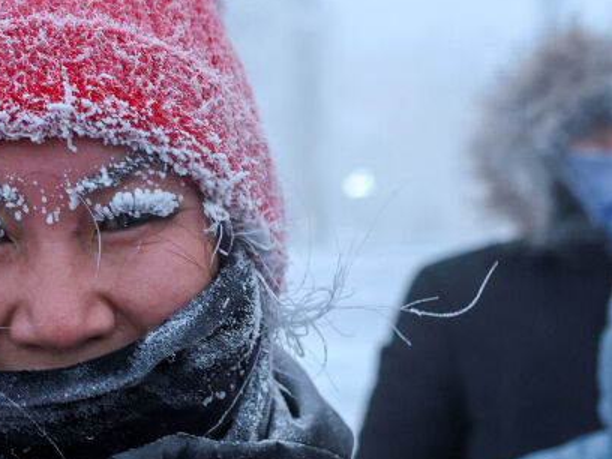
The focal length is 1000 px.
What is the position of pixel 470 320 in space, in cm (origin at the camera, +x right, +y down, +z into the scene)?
(38, 21, 232)

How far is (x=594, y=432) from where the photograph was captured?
2268 mm

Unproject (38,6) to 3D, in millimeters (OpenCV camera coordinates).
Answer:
(-289, -240, 1078)

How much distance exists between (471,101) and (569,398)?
4.08ft

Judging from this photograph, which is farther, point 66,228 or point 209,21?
point 209,21

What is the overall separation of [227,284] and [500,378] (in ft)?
4.46

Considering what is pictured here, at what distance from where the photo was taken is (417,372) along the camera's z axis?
229cm

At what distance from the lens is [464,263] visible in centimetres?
239

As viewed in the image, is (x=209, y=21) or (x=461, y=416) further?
(x=461, y=416)

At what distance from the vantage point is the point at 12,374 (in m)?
0.97

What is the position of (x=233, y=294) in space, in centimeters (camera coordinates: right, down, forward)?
(-8, 7, 105)

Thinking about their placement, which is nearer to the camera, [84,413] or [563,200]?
[84,413]

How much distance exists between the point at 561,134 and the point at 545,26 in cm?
57

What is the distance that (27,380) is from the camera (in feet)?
3.16

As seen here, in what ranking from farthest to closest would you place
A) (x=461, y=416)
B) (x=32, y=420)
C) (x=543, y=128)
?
(x=543, y=128)
(x=461, y=416)
(x=32, y=420)

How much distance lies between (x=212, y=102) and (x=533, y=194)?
5.73ft

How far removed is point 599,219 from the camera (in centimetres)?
254

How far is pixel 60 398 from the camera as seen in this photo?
96 centimetres

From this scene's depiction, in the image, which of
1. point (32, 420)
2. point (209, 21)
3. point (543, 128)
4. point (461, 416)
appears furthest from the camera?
point (543, 128)

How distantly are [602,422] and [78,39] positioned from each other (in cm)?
166

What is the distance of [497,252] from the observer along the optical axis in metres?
2.46

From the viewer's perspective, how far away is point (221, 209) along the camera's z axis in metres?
1.07

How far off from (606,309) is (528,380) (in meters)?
0.26
